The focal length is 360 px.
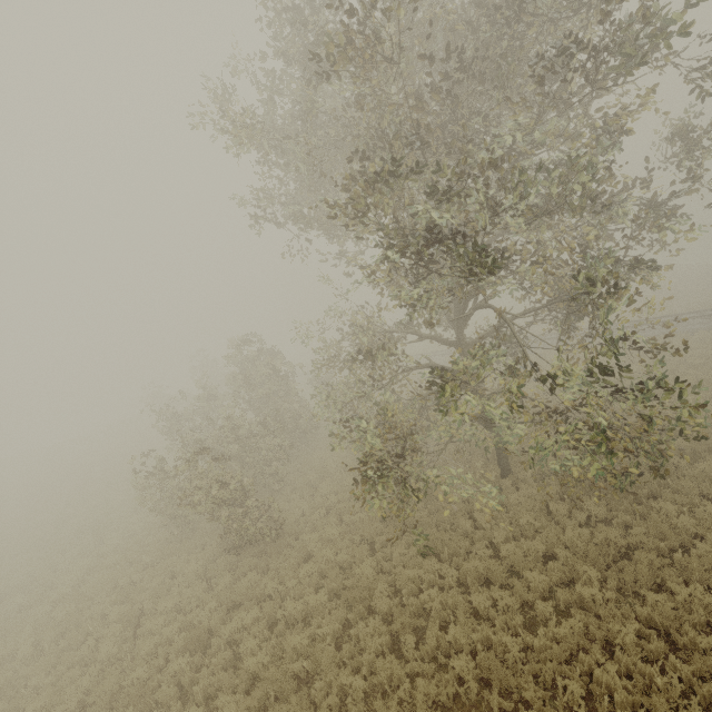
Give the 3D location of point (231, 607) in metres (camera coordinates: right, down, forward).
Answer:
(-3.85, 7.83, 11.06)

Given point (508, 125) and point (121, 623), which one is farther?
point (121, 623)

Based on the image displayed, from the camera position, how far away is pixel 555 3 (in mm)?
6520

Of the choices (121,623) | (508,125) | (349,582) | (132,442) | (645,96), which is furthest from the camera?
(132,442)

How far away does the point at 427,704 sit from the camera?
21.6 feet

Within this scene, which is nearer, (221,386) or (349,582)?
(349,582)

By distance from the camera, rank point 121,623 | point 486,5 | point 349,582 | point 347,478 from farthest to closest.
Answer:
point 347,478 > point 121,623 > point 349,582 > point 486,5

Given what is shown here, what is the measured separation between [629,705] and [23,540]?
90.2 ft

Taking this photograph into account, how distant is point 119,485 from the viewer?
81.1 ft

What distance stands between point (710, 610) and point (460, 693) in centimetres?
512

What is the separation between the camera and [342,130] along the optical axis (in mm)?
11164

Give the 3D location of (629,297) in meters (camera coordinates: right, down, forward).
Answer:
(4.47, -0.96, 5.82)

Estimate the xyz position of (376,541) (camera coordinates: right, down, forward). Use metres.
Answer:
(0.68, 6.15, 11.83)

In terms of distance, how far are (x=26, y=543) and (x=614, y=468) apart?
2730 cm

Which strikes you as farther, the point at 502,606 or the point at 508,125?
the point at 502,606

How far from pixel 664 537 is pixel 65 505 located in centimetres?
3122

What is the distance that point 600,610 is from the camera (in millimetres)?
7594

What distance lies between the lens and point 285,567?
11.8m

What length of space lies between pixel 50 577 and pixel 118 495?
772 cm

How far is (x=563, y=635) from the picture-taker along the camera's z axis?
298 inches

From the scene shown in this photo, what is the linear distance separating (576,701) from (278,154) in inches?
560

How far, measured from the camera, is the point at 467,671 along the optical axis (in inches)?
276
